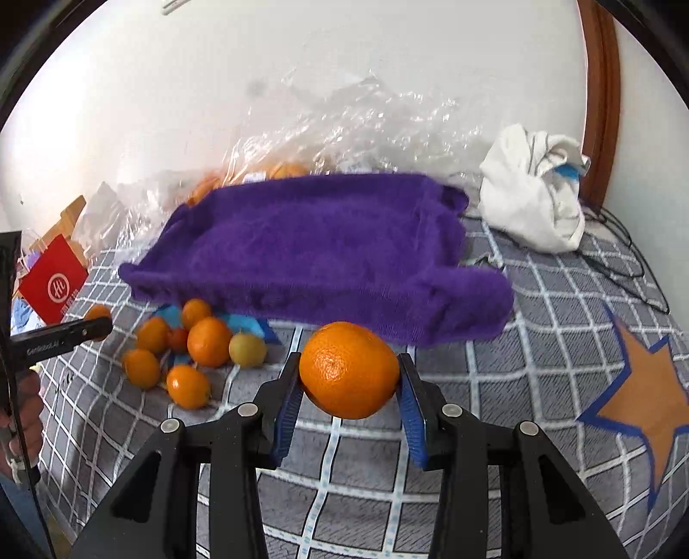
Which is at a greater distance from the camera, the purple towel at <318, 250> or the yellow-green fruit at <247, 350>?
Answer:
purple towel
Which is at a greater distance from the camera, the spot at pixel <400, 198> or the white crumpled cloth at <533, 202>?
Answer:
spot at pixel <400, 198>
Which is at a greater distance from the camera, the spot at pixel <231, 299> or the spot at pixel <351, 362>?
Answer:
spot at pixel <231, 299>
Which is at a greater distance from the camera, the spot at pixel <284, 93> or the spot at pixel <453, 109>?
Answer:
spot at pixel <284, 93>
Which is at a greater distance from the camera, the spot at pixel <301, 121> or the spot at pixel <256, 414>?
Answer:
spot at pixel <301, 121>
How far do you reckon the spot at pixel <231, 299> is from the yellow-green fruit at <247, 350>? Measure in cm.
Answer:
6
